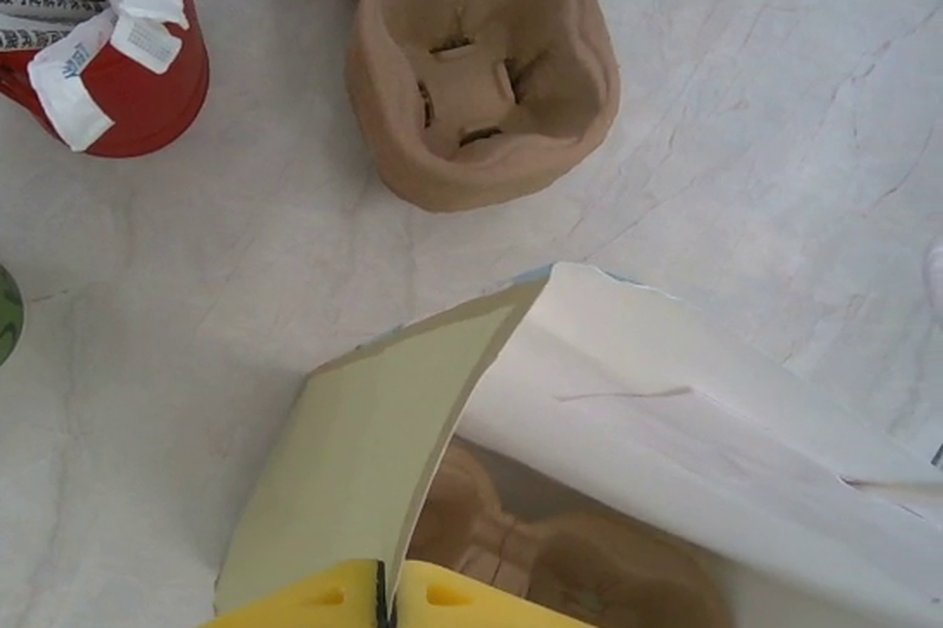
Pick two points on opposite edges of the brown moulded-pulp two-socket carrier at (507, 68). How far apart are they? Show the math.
Actual span: about 11.5 cm
Endpoints: (346, 68), (617, 68)
Apparent span = 617 - 346 = 271 px
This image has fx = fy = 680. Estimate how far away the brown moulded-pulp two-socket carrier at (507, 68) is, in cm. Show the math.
Depth = focal length * actual span / apparent span = 680 * 11.5 / 271 = 28.9 cm
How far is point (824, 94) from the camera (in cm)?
40.5
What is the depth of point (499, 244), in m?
0.365
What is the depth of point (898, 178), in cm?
41.0
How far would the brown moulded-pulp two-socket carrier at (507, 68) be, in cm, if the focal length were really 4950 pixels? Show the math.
Depth = focal length * actual span / apparent span = 4950 * 11.5 / 271 = 210.1 cm
